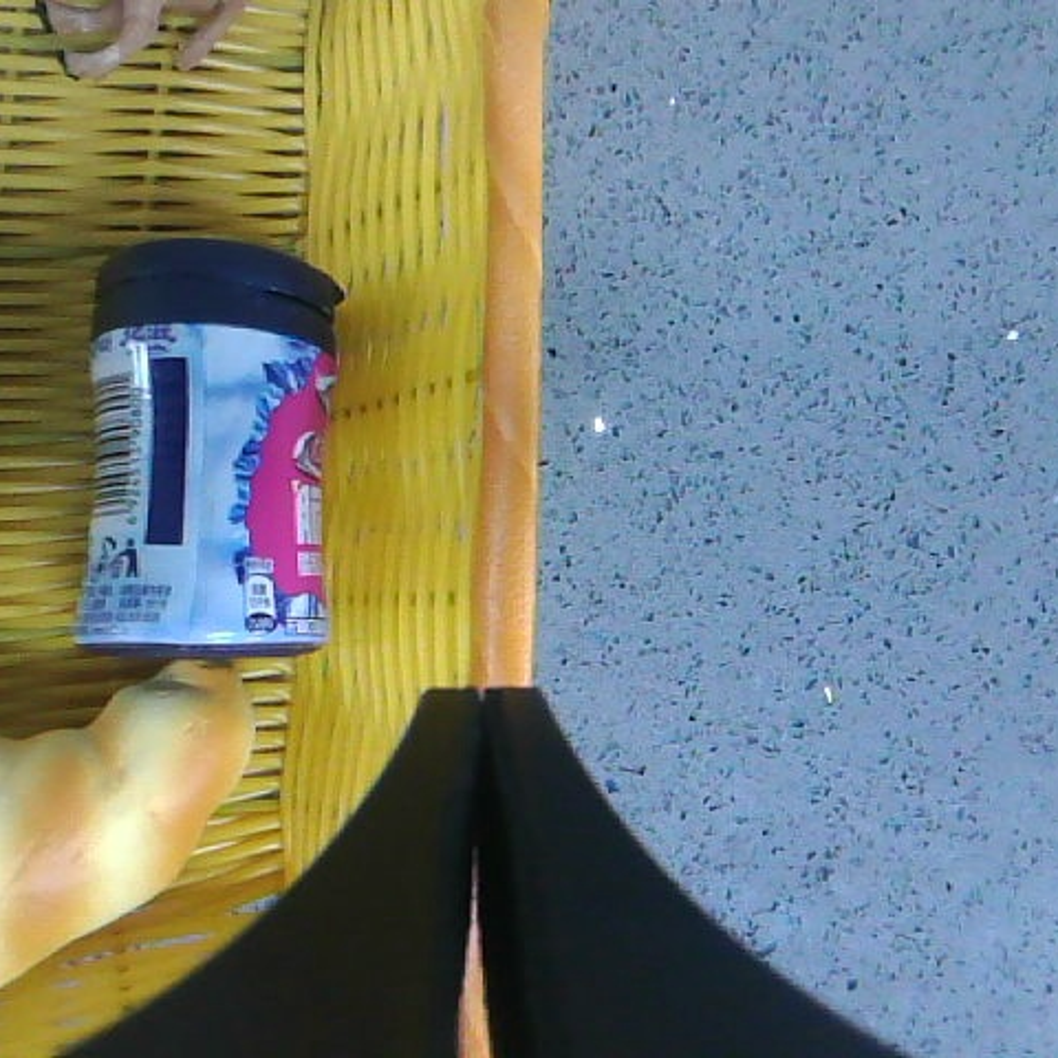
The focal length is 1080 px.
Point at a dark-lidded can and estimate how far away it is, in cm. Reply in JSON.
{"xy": [212, 329], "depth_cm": 20.6}
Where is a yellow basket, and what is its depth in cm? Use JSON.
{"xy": [353, 133], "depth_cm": 24.8}
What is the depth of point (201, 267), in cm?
20.9
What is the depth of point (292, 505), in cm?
21.1
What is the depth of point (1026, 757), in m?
0.30
